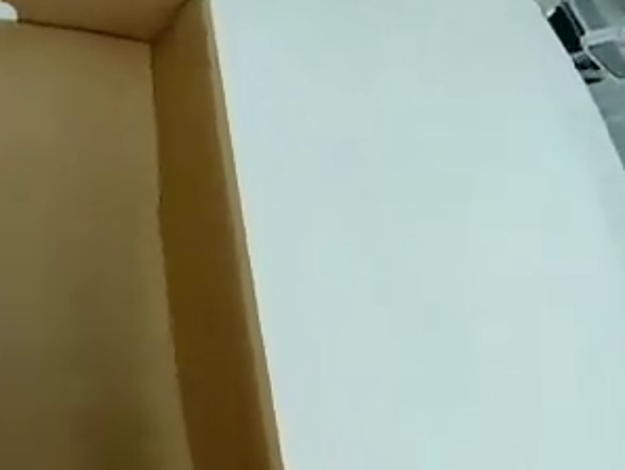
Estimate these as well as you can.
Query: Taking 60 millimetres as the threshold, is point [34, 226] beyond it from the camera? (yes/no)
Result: yes
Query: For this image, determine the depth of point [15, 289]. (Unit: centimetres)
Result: Depth: 10.8 centimetres.
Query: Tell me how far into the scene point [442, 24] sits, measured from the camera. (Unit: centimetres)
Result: 35.9 centimetres.
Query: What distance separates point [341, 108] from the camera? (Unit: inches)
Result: 10.3 inches or so.
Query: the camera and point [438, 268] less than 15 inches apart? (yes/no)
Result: yes
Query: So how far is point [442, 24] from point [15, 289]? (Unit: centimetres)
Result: Just about 38.4 centimetres.
